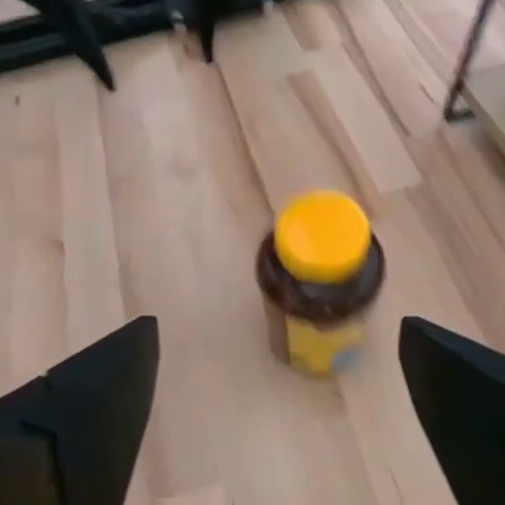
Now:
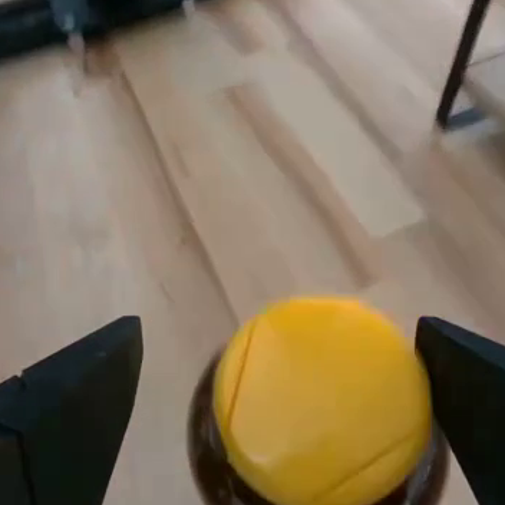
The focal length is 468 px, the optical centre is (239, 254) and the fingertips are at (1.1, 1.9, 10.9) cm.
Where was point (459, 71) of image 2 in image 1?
[461, 77]
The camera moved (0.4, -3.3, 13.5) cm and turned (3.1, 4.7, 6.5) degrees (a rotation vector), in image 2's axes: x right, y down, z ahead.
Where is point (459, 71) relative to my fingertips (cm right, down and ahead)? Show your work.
Same point in image 1: (461, 77)
Lens distortion: small
Without the rotation = (461, 77) rotated by (-3.1, -4.7, -6.5) degrees = (393, 90)
Parallax in x = 393 − 459 = -66 px
Pixels from centre = 393 − 239 = 154 px
Depth = (focal length × move right − pixels from centre × move ahead) ÷ parallax = (468 × 0.4 − 154 × 13.5) ÷ (-66) = (187.2 − 2079) ÷ (-66) = -1891.8 ÷ (-66) = 28.7 cm
Right of the camera ≈ 13.6 cm
Down from the camera ≈ -11.3 cm
Offset = (right, down, depth) − fingertips = (13.6, -11.3, 28.7) − (1.1, 1.9, 10.9) = (12.5, -13.2, 17.8) cm
Would closing now pinch that exact spot? no
